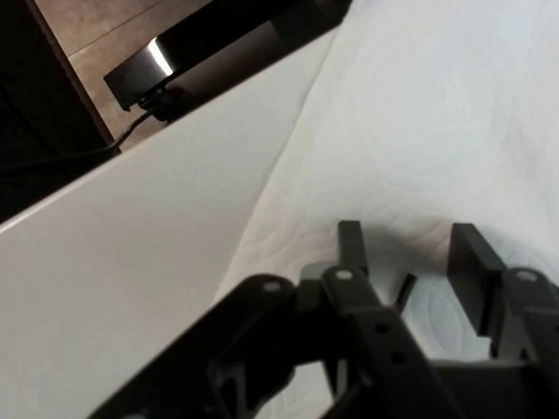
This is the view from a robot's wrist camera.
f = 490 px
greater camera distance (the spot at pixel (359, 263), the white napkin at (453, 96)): the white napkin at (453, 96)
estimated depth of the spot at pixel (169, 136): 0.178 meters
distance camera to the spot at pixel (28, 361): 0.192 meters
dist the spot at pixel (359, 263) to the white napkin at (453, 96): 0.072 meters
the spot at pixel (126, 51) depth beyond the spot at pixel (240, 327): 0.959 meters
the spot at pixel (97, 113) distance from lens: 1.066 meters
